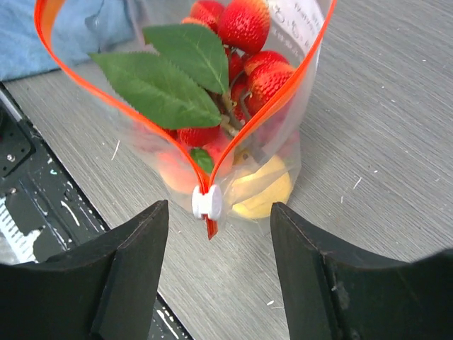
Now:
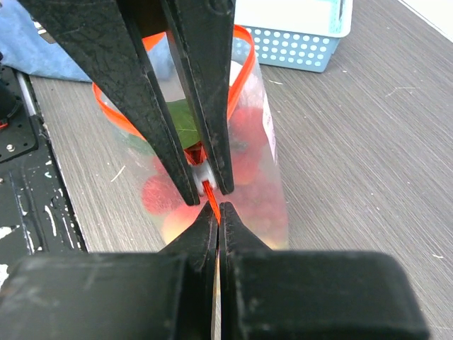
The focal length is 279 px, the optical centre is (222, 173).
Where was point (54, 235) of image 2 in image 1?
[78, 225]
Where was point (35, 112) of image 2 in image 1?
[21, 117]
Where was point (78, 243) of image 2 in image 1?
[101, 226]
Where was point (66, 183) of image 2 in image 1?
[72, 174]
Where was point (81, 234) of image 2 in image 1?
[100, 217]
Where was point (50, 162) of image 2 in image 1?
[51, 160]
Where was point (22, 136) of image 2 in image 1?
[17, 143]
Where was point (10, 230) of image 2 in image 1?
[39, 232]
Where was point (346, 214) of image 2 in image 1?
[358, 118]
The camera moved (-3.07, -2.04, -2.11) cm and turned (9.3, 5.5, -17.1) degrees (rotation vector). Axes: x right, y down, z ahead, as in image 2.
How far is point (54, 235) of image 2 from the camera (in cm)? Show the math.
Same point in image 1: (78, 225)
Lens distortion: small
With the camera's turn undone = (78, 225) rotated by (-9.3, -5.5, 17.1) degrees = (20, 224)
Shift in x = 20 - 54 = -34 px
Pixels from centre = 20 - 222 = -202 px
Depth = (focal length * move right - pixels from centre * move ahead) / shift = (279 * (-3.07) - (-202) * (-2.11)) / (-34) = (-856.53 - 426.22) / (-34) = -1282.75 / (-34) = 37.7 cm
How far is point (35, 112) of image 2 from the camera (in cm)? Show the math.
Same point in image 1: (21, 117)
Lens distortion: small
With the camera's turn undone = (21, 117) rotated by (-9.3, -5.5, 17.1) degrees = (7, 98)
Shift in x = 7 - 35 = -28 px
Pixels from centre = 7 - 222 = -215 px
Depth = (focal length * move right - pixels from centre * move ahead) / shift = (279 * (-3.07) - (-215) * (-2.11)) / (-28) = (-856.53 - 453.65) / (-28) = -1310.18 / (-28) = 46.8 cm
